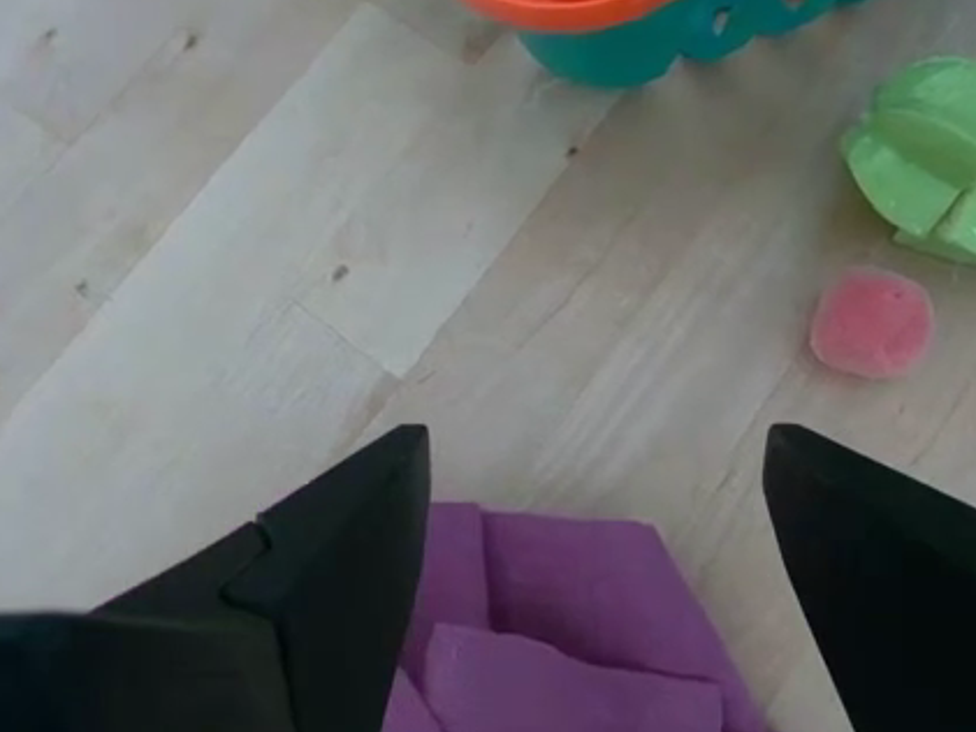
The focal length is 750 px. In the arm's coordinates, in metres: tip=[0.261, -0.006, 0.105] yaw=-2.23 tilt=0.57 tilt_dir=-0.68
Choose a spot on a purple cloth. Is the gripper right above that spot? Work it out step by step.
Purple cloth: at (527, 568)
Spot straight below the gripper: (568, 484)
Offset right in the picture ≈ -0.011 m
Offset up in the picture ≈ -0.023 m
Picture right, in the arm's axes = (cos(yaw), sin(yaw)) = (cos(-2.23), sin(-2.23)) = (-0.612, -0.790)
Picture up, in the arm's axes = (-sin(yaw), cos(yaw)) = (0.790, -0.612)
Move = offset right · picture right + offset up · picture up = -0.011 · (-0.612, -0.790) + (-0.023) · (0.790, -0.612) = (-0.011, 0.023) m
New position = tip + move = (0.261, -0.006) + (-0.011, 0.023) = (0.250, 0.017) m
Length of the move = √((-0.011)² + 0.023²) = 0.025 m
Lined up (within 0.02 m)? 0.025 ≥ 0.02, so no
